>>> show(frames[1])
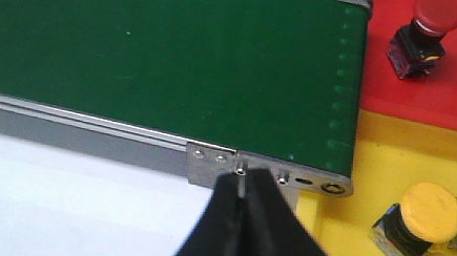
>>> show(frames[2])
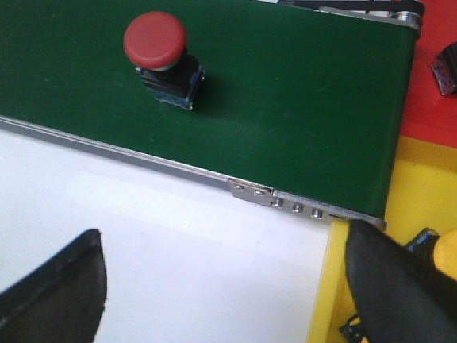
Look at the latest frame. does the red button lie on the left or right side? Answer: left
